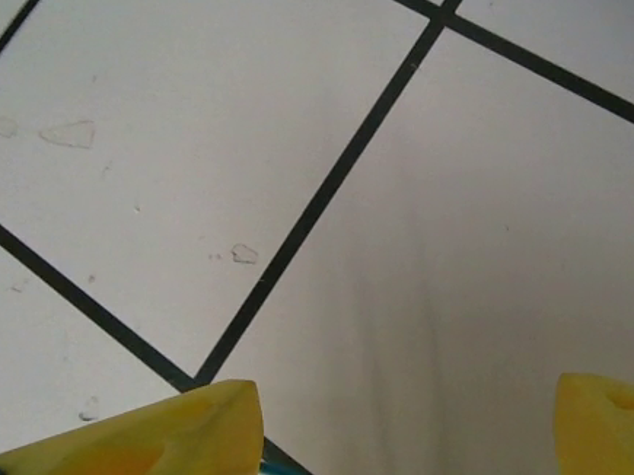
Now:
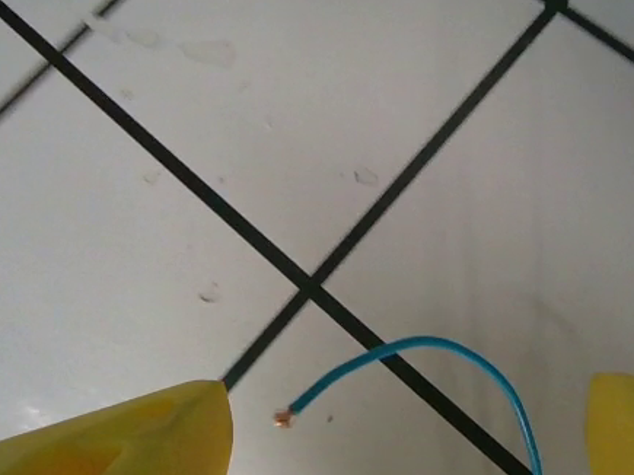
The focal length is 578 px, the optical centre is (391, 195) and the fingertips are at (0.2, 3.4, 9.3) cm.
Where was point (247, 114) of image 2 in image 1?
[112, 199]
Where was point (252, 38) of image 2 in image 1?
[112, 111]
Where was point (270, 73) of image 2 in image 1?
[133, 149]
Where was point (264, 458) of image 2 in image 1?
out of view
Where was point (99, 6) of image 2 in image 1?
out of view
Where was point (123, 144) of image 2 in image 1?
out of view
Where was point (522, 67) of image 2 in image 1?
[408, 98]
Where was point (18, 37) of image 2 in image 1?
out of view
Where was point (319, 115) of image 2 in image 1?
[189, 190]
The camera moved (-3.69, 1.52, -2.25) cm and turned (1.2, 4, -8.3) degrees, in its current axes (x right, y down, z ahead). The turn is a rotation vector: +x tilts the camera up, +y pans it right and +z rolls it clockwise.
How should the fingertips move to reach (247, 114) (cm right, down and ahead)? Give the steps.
Same point in image 1: (112, 199)
Lens distortion: small
Corrected for the turn = (112, 199) rotated by (-1.2, -4, 8.3) degrees = (62, 167)
Disparity in x = 62 - 247 = -185 px
Pixels from centre = 62 - 391 = -329 px
Depth = (focal length * move right - pixels from centre * move ahead) / disparity = (578 * (-3.69) - (-329) * (-2.25)) / (-185) = (-2132.82 - 740.25) / (-185) = -2873.07 / (-185) = 15.5 cm
Right of the camera = (x - centre x) * depth / focal length = (247 - 391) * 15.5 / 578 = -3.9 cm
Down from the camera = (y - centre y) * depth / focal length = (114 - 195) * 15.5 / 578 = -2.2 cm
From the fingertips = (right, down, depth) - fingertips = (-3.9, -2.2, 15.5) - (0.2, 3.4, 9.3) = (-4.1, -5.6, 6.2) cm
If I closed now, would that point be between the fingertips? no
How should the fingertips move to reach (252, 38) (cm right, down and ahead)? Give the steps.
Same point in image 1: (112, 111)
Lens distortion: small
Corrected for the turn = (112, 111) rotated by (-1.2, -4, 8.3) degrees = (77, 77)
Disparity in x = 77 - 252 = -175 px
Pixels from centre = 77 - 391 = -314 px
Depth = (focal length * move right - pixels from centre * move ahead) / disparity = (578 * (-3.69) - (-314) * (-2.25)) / (-175) = (-2132.82 - 706.5) / (-175) = -2839.32 / (-175) = 16.2 cm
Right of the camera = (x - centre x) * depth / focal length = (252 - 391) * 16.2 / 578 = -3.9 cm
Down from the camera = (y - centre y) * depth / focal length = (38 - 195) * 16.2 / 578 = -4.4 cm
From the fingertips = (right, down, depth) - fingertips = (-3.9, -4.4, 16.2) - (0.2, 3.4, 9.3) = (-4.1, -7.8, 6.9) cm
If I closed now, would that point be between the fingertips? no
